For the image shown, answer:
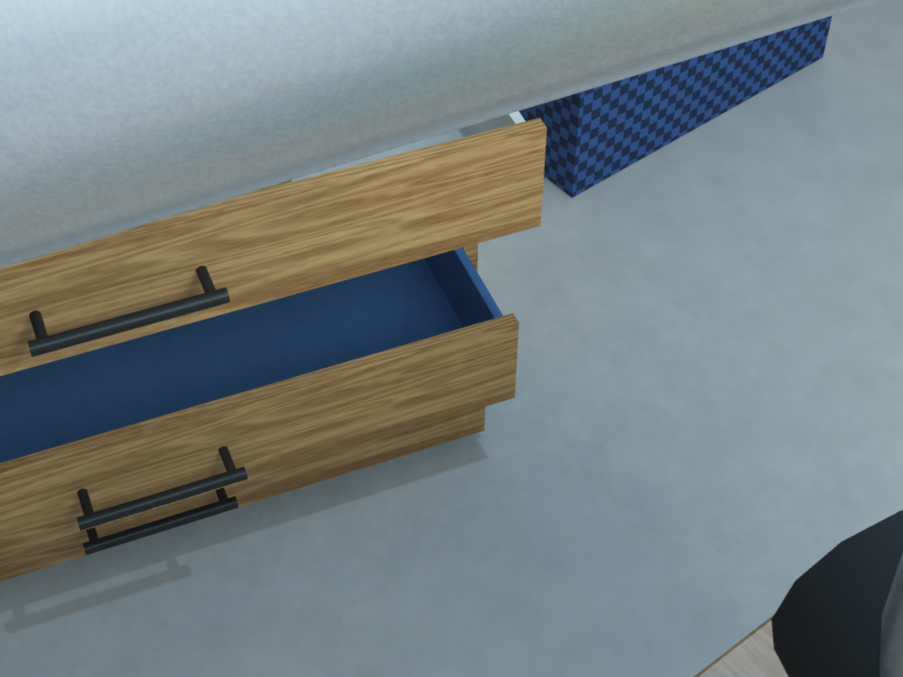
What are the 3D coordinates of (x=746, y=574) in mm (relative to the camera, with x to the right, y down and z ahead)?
(264, 212, 1401)

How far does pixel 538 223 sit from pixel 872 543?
2.275 ft

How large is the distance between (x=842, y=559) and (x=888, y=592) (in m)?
0.020

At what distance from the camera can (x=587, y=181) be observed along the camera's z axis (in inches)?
68.45

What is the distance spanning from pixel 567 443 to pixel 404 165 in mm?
492

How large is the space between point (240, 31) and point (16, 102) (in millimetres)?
30

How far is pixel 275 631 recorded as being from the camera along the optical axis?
1358mm

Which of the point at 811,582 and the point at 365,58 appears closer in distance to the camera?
the point at 365,58

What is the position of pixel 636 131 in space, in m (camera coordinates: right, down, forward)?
(0.206, -0.231, 1.742)

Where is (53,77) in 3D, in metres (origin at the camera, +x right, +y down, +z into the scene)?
(-0.050, -0.033, 0.198)

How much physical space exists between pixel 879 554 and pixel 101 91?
1.221ft

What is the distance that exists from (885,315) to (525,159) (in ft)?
2.107

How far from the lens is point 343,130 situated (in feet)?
0.718

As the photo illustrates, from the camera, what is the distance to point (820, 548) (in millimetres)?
1421

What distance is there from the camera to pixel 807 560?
4.633 feet

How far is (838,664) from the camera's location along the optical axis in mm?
504

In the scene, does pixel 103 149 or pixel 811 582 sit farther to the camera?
pixel 811 582

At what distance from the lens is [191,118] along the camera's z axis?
0.206m

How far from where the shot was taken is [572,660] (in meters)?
1.340

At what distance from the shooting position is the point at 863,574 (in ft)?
1.660
